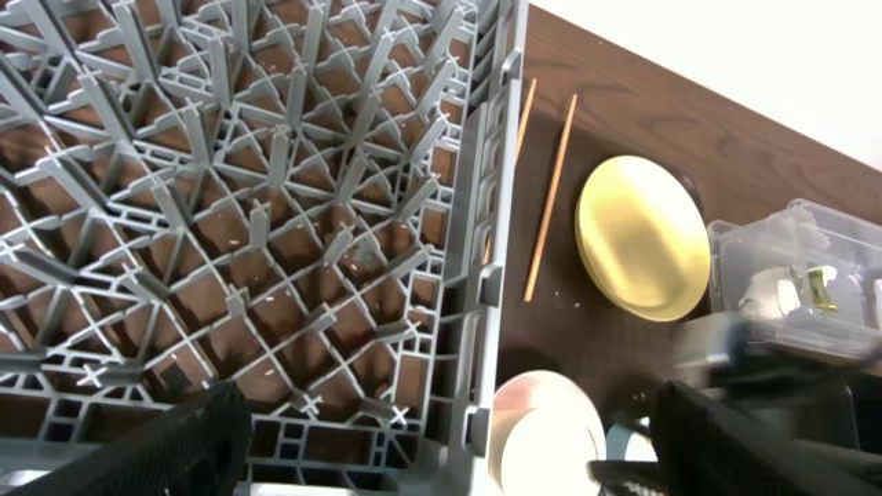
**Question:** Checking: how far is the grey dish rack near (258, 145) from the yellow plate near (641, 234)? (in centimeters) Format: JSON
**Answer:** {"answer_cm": 40.0}

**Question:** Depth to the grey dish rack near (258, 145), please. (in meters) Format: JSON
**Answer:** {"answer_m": 0.352}

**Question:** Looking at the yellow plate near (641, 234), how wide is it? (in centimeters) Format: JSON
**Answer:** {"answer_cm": 18.2}

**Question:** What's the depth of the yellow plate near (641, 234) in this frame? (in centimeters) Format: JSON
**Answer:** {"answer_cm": 49.8}

